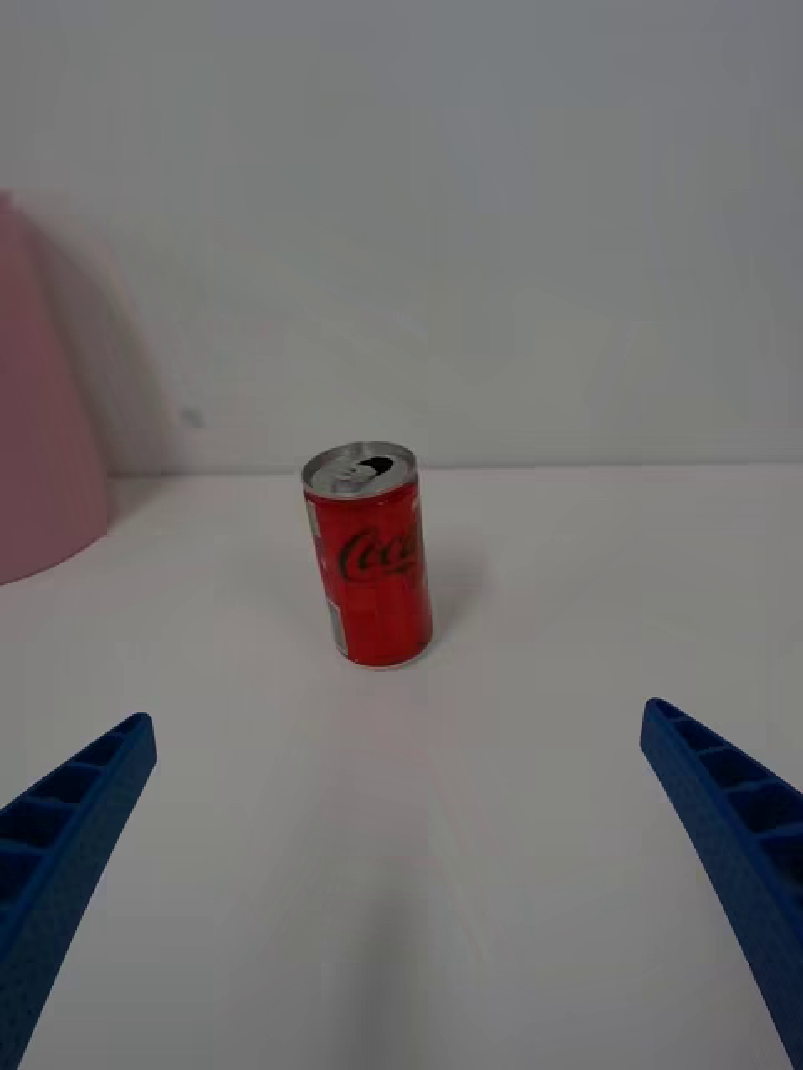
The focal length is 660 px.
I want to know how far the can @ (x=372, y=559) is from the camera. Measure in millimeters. 295 mm
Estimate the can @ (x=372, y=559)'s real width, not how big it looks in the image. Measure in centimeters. 5.0 cm
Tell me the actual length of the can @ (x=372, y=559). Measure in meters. 0.113 m
